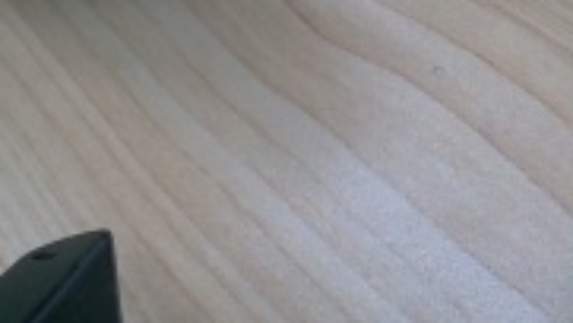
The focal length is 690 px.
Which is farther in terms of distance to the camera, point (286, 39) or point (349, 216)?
point (286, 39)

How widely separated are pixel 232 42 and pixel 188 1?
1.5 cm

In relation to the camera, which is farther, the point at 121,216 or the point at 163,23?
the point at 163,23

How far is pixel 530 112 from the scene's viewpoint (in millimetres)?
124

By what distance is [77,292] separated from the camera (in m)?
0.074

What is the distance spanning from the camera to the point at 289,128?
124 mm

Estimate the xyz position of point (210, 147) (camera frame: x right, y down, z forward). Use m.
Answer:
(-0.013, -0.002, 0.123)

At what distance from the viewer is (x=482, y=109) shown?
0.410 ft

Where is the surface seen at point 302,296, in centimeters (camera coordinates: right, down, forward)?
(0.3, 2.1, 10.6)

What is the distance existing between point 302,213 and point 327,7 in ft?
0.157

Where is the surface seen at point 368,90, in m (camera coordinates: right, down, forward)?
(0.015, -0.013, 0.128)

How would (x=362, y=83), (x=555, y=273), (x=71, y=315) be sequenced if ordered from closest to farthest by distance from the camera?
(x=71, y=315) < (x=555, y=273) < (x=362, y=83)

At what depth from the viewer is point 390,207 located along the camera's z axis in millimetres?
114

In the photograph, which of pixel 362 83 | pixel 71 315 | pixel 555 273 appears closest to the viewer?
pixel 71 315

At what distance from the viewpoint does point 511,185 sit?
0.115 metres

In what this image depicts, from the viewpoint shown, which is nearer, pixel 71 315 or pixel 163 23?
pixel 71 315

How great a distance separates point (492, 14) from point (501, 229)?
0.160 ft

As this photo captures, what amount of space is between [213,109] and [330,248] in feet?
0.116

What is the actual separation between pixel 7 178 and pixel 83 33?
0.113ft

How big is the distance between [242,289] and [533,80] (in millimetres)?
67

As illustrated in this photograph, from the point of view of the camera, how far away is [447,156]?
119 millimetres

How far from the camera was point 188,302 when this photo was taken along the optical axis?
10.6cm

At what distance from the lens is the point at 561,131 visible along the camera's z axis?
0.121 meters
